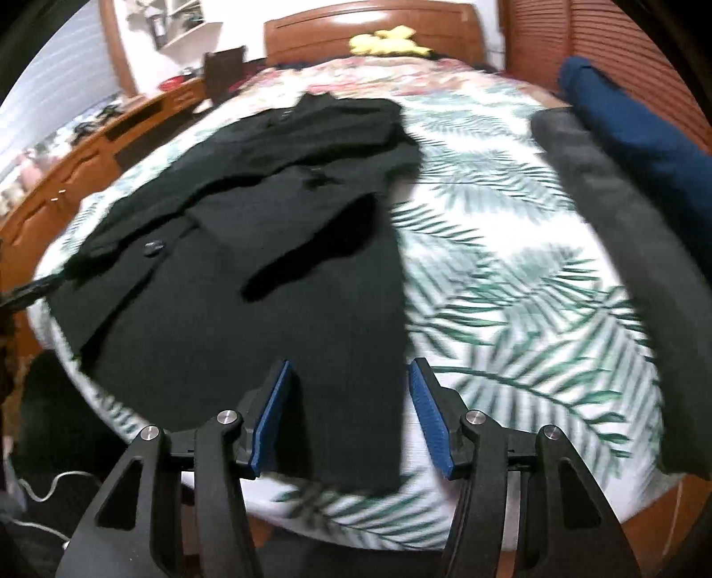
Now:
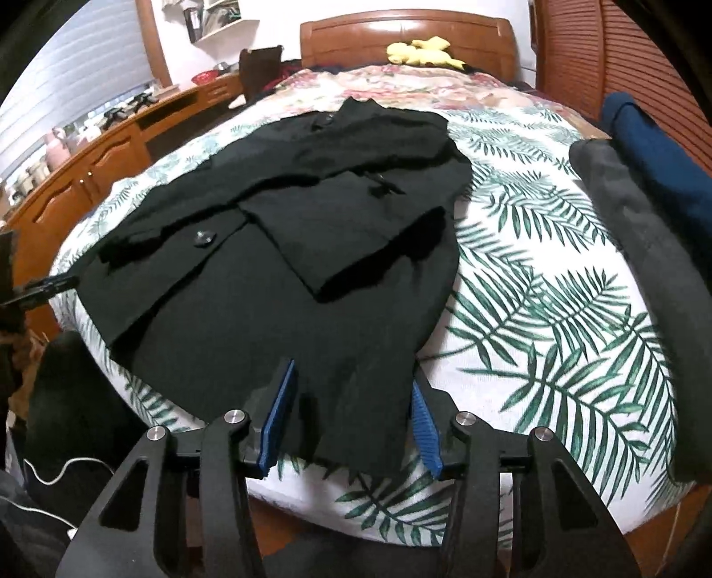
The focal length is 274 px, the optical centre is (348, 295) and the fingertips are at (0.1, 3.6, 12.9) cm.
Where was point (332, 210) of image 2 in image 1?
[267, 206]
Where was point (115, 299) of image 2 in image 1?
[79, 314]
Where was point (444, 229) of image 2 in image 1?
[376, 214]
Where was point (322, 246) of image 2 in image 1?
[253, 244]
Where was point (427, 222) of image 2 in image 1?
[361, 209]
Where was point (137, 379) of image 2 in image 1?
[103, 389]
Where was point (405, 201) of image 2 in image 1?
[335, 189]
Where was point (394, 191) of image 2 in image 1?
[331, 182]
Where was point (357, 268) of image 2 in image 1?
[283, 265]
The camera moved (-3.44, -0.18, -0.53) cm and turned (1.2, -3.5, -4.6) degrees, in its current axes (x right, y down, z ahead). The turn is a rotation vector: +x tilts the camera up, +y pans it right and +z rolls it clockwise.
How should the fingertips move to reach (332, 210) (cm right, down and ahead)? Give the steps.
In image 1: (267, 206)
Lens distortion: too large to triangulate
Estimated depth ≈ 21.2 cm
Right of the camera ≈ -1.3 cm
Down from the camera ≈ -6.8 cm
From the fingertips = (right, down, depth) − fingertips = (-1.3, -6.8, 21.2) − (0.1, 3.6, 12.9) = (-1.4, -10.4, 8.3) cm
If I closed now, would that point be between the fingertips? no
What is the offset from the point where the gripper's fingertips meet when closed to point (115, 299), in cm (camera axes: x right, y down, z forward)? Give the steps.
In image 1: (79, 314)
Lens distortion: too large to triangulate
Estimated depth ≈ 19.1 cm
Right of the camera ≈ -22.3 cm
Down from the camera ≈ 0.5 cm
From the fingertips = (right, down, depth) − fingertips = (-22.3, 0.5, 19.1) − (0.1, 3.6, 12.9) = (-22.4, -3.1, 6.2) cm
If I closed now, would that point be between the fingertips? no
